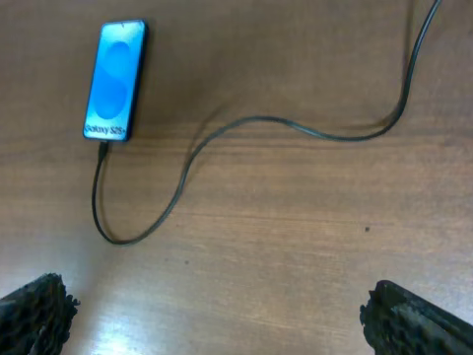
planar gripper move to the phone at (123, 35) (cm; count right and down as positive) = [-13.1, -6.7]
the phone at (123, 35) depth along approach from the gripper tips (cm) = 38.7
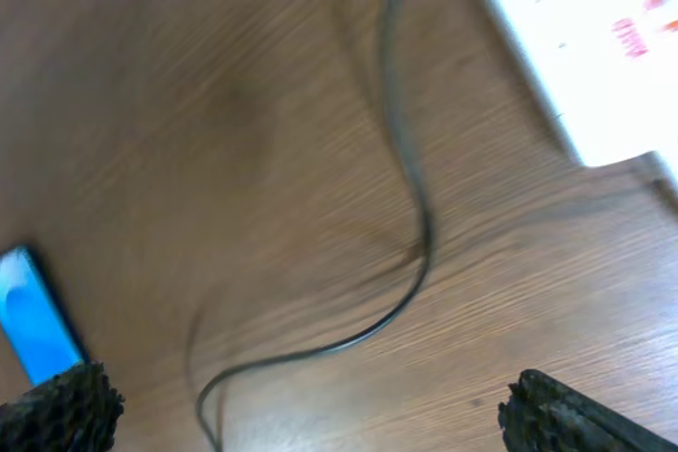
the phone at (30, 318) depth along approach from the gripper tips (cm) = 21.9
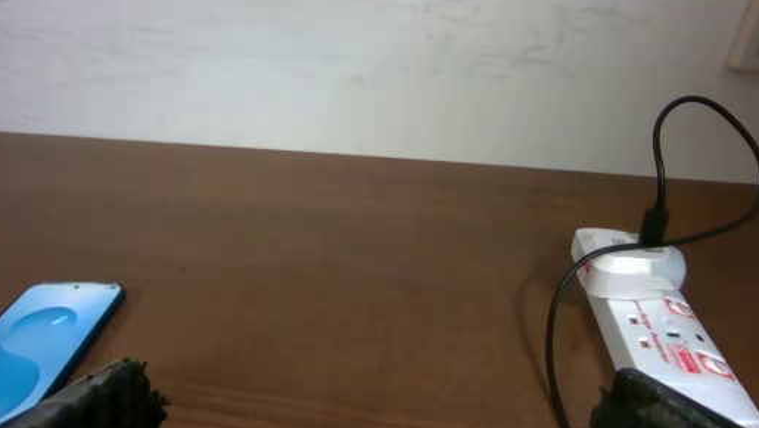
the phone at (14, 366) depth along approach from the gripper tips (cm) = 15.7
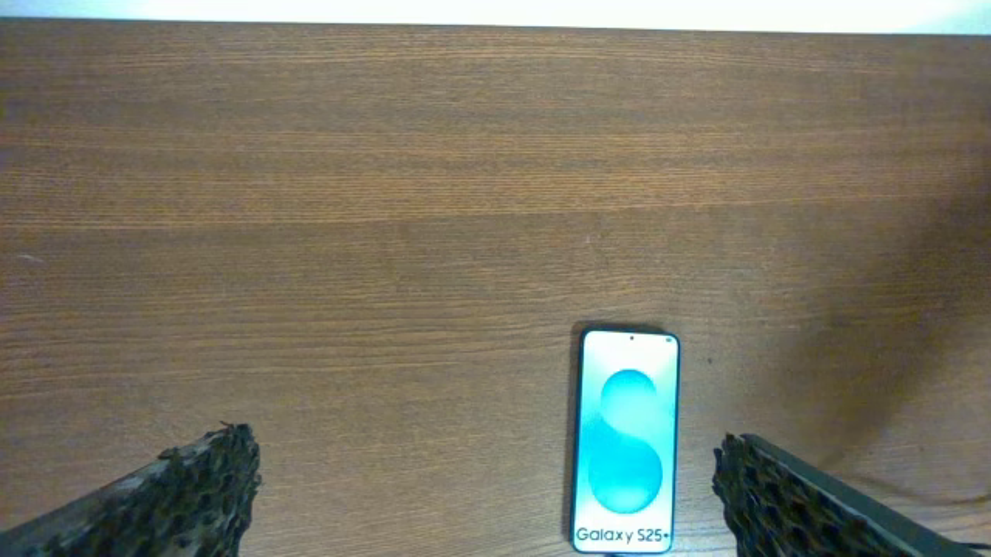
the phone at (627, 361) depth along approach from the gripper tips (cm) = 23.6
